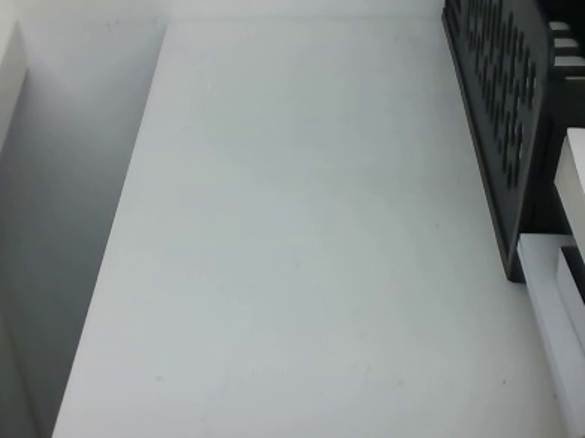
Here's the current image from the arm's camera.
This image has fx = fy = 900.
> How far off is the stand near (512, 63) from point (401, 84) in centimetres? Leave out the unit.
14.1
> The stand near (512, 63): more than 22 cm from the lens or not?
yes
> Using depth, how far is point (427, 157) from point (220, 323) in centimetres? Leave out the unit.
16.3
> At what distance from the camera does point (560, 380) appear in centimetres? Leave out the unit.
31.0
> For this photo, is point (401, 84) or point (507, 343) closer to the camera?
point (507, 343)
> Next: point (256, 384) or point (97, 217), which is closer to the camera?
point (256, 384)
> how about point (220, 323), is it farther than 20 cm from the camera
yes
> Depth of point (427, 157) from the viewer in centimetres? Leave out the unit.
47.7
